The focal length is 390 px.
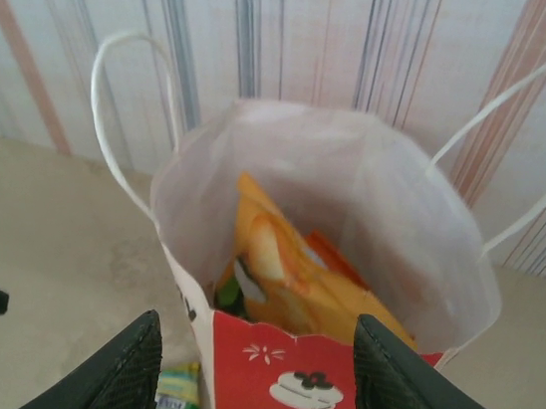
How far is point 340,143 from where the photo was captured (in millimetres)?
322

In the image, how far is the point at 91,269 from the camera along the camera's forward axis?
1.673 ft

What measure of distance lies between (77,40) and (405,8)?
40.2 centimetres

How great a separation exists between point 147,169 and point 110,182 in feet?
0.209

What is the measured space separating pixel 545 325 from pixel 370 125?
355 millimetres

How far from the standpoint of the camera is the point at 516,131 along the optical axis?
0.397 meters

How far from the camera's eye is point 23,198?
1.954ft

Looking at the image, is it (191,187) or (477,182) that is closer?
(191,187)

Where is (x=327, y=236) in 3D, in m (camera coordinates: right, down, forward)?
(0.056, 0.033, 0.414)

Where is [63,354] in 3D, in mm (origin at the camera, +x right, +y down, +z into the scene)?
(-237, 170, 431)

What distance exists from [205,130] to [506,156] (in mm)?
320

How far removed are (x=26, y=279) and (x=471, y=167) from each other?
562 millimetres

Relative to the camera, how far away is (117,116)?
1.872ft

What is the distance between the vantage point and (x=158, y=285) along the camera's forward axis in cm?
49.5

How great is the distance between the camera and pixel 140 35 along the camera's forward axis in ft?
1.462

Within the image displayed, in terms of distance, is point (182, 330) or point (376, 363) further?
point (182, 330)

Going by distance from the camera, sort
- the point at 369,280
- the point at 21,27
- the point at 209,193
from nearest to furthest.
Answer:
1. the point at 209,193
2. the point at 369,280
3. the point at 21,27

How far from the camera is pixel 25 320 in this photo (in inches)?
17.99

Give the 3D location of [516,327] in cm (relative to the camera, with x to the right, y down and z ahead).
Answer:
(28.2, 14.3, 46.6)

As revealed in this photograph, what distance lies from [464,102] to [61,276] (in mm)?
518

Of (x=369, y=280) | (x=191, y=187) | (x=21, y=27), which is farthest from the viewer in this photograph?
(x=21, y=27)

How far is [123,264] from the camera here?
516 millimetres
